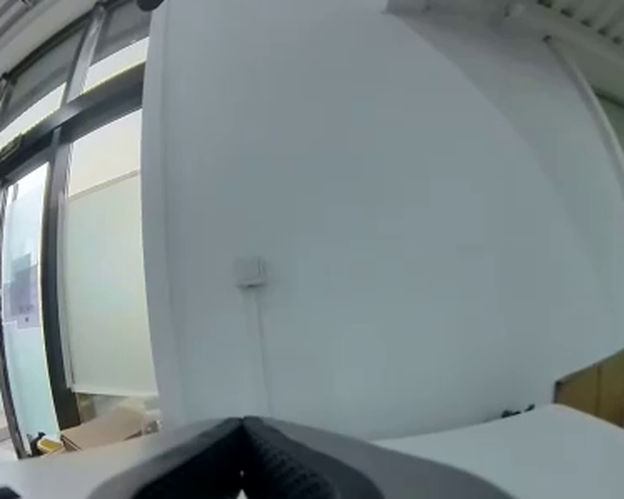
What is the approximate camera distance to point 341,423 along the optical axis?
66.4 centimetres

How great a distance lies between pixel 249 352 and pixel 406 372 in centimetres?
47.6

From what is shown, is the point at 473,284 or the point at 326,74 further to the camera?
the point at 326,74

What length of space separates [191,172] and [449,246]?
873 millimetres

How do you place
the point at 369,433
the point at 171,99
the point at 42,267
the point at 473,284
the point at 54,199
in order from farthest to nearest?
the point at 54,199 → the point at 42,267 → the point at 171,99 → the point at 473,284 → the point at 369,433

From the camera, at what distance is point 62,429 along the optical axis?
770mm

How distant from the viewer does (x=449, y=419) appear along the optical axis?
0.67m

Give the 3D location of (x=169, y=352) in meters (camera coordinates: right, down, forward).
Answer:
(-0.444, 0.325, 0.666)

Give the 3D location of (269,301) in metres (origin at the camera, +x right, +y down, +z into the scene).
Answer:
(-0.123, 0.153, 0.730)

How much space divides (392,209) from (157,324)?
831mm

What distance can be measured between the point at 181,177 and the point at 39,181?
4.805ft

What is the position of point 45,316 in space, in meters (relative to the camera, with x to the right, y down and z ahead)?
(-1.509, 0.337, 0.905)

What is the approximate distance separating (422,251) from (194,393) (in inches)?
33.26

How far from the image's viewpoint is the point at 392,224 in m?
0.79

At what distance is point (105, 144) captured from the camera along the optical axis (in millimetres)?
1205

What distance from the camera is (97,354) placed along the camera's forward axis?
3.098ft

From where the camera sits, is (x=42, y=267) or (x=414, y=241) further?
(x=42, y=267)

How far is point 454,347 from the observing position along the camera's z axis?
723 millimetres

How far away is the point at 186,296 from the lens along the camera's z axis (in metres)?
0.72

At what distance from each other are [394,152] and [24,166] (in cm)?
241.4

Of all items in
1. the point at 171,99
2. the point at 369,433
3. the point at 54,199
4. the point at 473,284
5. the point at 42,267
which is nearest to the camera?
the point at 369,433

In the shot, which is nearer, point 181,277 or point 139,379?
point 181,277

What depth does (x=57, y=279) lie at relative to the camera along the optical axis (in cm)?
99.0
